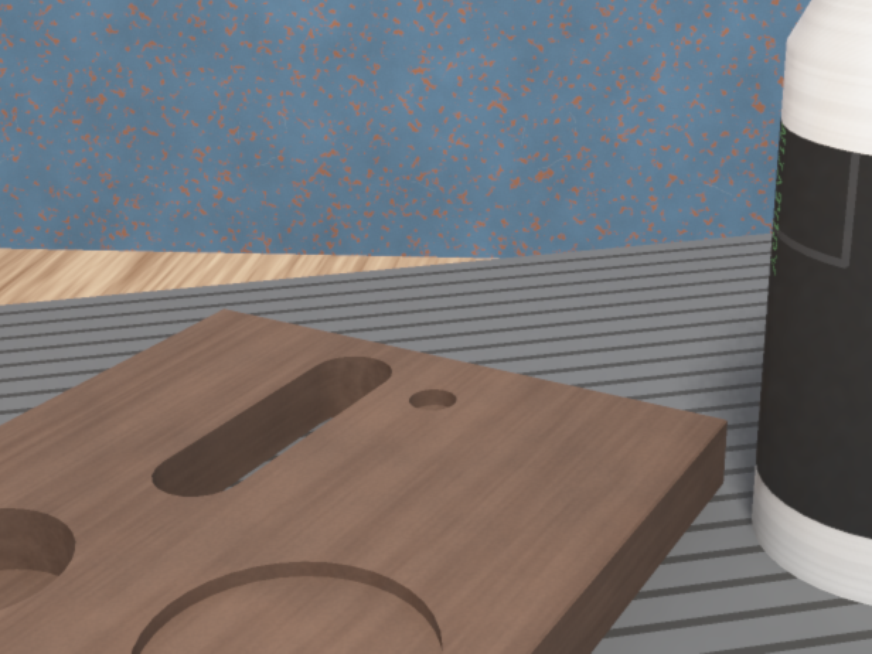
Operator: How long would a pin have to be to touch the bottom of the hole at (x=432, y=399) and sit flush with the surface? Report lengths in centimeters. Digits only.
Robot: 0.4
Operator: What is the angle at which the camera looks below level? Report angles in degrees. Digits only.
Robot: 23
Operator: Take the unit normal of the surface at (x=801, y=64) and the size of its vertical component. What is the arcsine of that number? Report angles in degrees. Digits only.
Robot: 0
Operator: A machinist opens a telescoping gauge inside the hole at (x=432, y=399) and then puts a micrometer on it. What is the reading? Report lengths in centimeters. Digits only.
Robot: 1.2
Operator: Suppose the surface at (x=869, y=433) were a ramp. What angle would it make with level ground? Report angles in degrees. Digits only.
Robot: 90
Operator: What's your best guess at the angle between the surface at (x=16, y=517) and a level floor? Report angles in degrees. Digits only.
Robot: 90
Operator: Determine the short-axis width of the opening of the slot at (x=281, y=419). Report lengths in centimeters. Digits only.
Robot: 2.1
